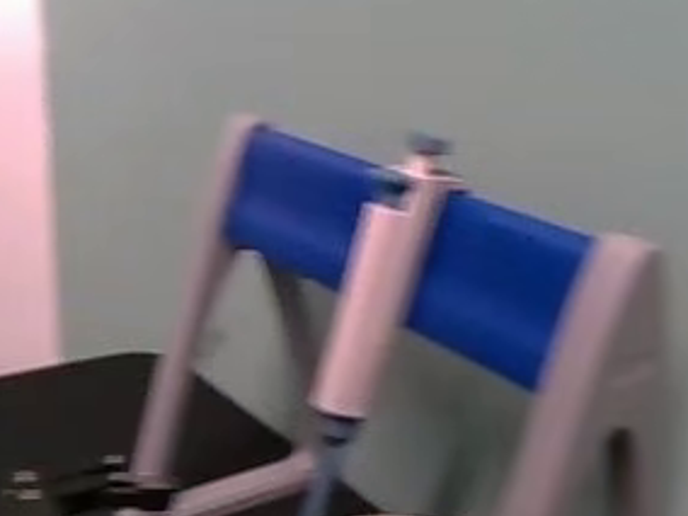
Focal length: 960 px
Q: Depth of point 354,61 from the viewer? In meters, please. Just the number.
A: 0.638
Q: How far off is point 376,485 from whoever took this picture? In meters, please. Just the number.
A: 0.675
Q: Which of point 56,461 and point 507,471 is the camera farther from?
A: point 56,461
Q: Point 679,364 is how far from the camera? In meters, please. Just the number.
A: 0.465
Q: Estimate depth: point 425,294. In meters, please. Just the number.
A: 0.450
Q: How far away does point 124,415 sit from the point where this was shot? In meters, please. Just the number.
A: 0.766
